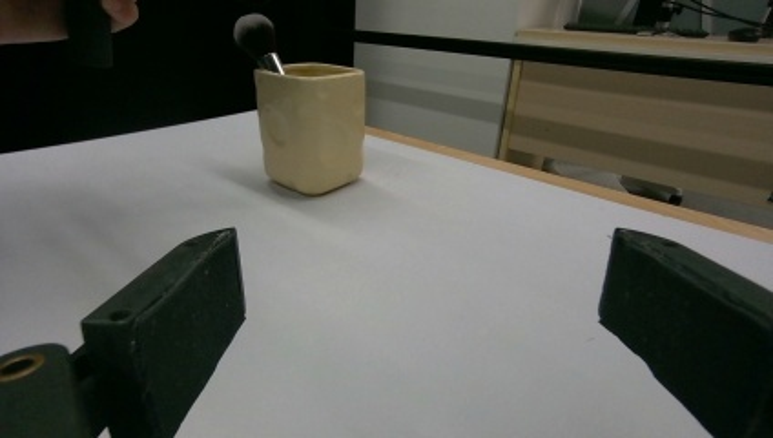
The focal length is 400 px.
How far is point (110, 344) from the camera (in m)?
0.057
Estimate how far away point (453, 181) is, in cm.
43.2
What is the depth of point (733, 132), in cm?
112.8
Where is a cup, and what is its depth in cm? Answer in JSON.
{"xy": [310, 97], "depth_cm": 33.4}
